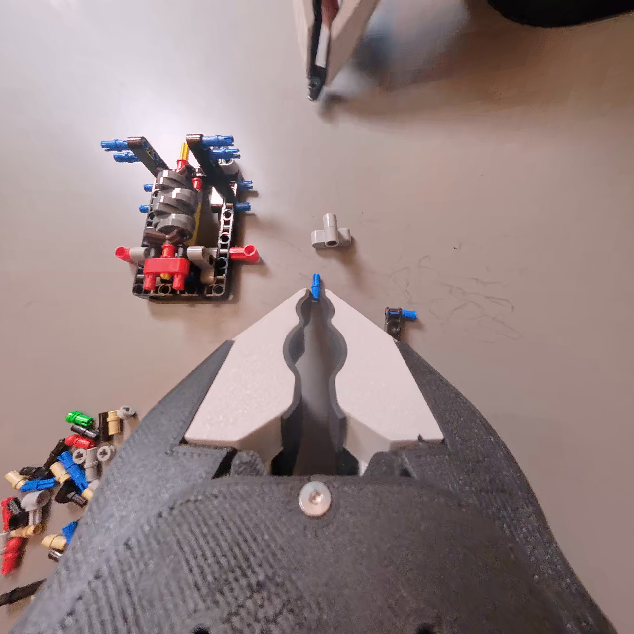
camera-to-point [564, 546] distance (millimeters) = 123
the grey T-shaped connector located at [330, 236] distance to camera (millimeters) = 140
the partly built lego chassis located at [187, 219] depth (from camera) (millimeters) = 144
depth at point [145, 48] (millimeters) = 208
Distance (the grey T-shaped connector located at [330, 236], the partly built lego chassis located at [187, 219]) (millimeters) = 78
